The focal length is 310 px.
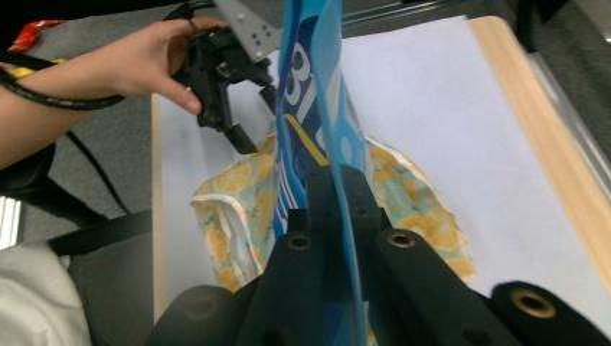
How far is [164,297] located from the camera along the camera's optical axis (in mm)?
385

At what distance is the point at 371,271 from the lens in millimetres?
77

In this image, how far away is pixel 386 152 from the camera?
33.2cm

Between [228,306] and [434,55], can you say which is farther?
[434,55]

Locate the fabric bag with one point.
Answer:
(238, 195)

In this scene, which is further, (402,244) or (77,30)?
(77,30)

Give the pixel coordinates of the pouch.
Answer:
[313,92]

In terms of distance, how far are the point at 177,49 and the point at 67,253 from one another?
49.0 cm

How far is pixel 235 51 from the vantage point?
32.6cm

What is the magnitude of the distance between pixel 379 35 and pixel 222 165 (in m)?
0.323

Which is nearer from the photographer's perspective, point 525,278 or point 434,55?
point 525,278

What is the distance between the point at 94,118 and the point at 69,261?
3.199ft

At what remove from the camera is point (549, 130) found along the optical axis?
0.429 meters

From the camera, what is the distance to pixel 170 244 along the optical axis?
1.331 feet

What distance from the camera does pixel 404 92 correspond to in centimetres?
45.8

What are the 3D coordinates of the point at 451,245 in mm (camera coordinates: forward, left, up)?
(312, -147, -73)

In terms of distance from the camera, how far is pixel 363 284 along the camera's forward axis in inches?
3.12

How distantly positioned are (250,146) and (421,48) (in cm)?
32.3

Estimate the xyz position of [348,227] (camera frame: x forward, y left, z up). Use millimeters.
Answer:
(79, -11, -14)
